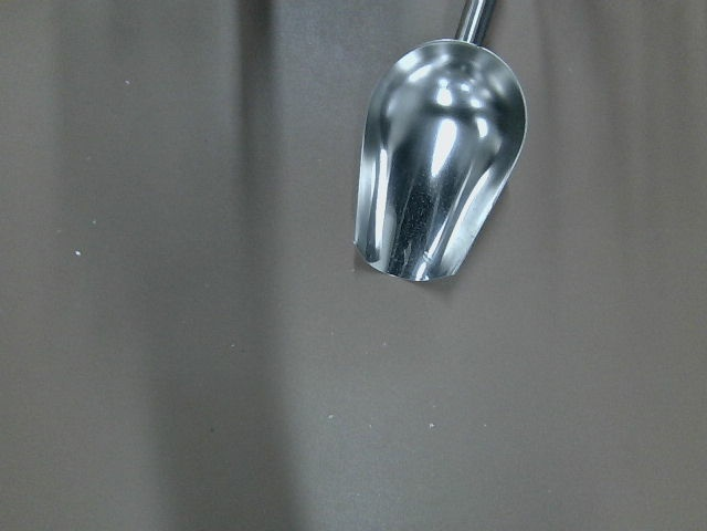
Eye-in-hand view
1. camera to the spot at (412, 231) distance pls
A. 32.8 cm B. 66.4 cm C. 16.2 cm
A.
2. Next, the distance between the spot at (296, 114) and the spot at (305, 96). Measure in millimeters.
13 mm
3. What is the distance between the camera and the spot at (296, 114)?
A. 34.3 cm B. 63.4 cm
A.
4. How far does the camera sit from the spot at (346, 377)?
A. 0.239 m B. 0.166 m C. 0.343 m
C.
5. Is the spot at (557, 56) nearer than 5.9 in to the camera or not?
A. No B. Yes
A.
